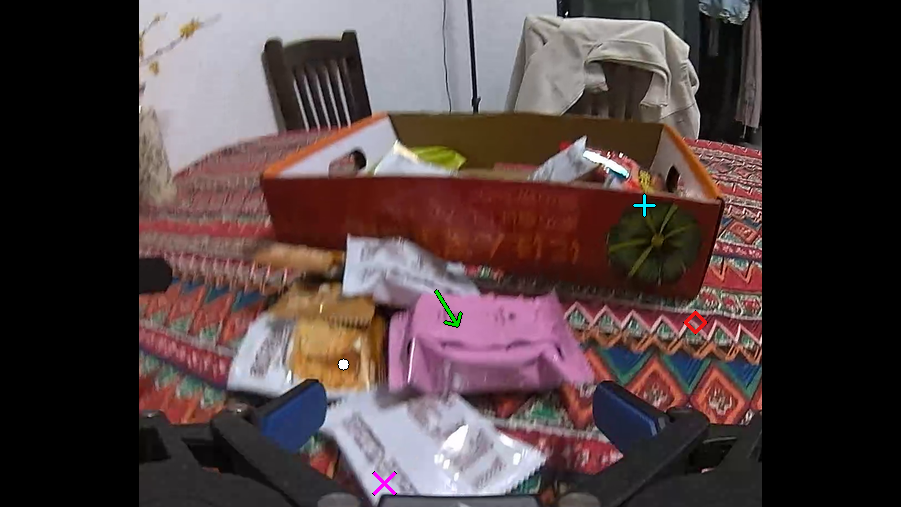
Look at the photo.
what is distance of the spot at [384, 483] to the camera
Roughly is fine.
Looks like 136 mm.
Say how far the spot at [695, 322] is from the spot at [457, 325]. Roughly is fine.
My estimate is 147 mm.
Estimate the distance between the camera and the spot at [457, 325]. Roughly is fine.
Maybe 193 mm.
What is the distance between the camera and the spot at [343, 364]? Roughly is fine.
It's roughly 196 mm from the lens.
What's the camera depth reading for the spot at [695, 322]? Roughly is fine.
Approximately 214 mm.
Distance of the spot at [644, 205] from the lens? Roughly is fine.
Somewhere near 213 mm.
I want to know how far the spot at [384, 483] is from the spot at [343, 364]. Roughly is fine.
The distance is about 73 mm.
